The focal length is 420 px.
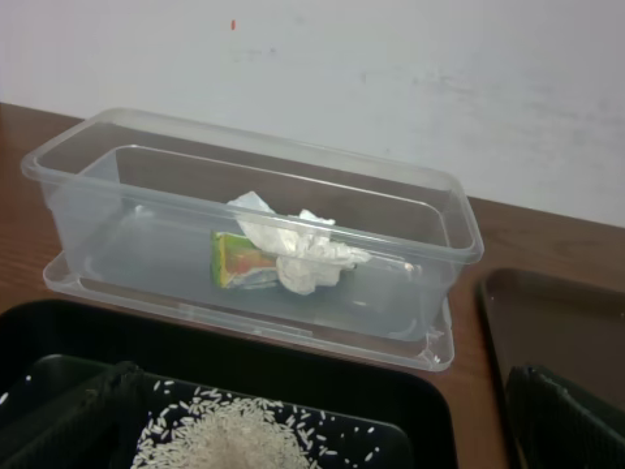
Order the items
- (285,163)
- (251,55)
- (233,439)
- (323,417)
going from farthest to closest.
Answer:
(251,55), (285,163), (323,417), (233,439)

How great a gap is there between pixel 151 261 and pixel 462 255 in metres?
0.23

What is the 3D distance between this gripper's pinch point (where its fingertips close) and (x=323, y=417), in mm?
197

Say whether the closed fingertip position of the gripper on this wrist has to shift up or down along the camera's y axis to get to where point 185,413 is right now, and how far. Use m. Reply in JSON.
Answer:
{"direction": "down", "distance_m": 0.076}

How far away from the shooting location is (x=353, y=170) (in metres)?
0.38

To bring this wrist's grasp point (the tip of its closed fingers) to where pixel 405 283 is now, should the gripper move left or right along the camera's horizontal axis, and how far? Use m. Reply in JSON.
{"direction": "right", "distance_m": 0.064}

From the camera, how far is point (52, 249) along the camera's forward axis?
381mm

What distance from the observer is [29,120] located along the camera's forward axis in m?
0.61

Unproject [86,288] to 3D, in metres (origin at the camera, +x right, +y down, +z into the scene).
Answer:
(-0.179, 0.043, 0.340)

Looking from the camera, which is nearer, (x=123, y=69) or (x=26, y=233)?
(x=26, y=233)

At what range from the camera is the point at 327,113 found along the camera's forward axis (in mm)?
584

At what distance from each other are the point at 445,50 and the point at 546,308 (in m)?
0.33

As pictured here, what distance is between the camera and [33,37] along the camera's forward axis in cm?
59.2

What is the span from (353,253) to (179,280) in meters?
0.14

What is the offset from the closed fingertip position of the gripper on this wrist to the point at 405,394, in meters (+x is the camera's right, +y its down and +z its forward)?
(0.056, 0.066, 0.167)

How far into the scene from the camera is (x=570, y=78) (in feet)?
1.69

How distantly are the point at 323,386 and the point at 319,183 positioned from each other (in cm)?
19.2

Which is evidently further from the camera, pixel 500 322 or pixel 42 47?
pixel 42 47

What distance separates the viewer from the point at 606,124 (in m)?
0.54

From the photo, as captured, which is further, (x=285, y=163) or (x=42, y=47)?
(x=42, y=47)

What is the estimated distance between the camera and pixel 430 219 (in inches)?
15.04

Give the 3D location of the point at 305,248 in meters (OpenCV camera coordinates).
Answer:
(-0.005, 0.009, 0.295)

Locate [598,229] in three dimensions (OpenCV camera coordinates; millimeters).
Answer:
(404, -6, 579)

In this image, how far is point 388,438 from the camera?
266 millimetres

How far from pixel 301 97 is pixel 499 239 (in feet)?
1.05

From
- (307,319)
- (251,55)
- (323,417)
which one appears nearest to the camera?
(323,417)

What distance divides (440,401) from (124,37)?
1.933 ft
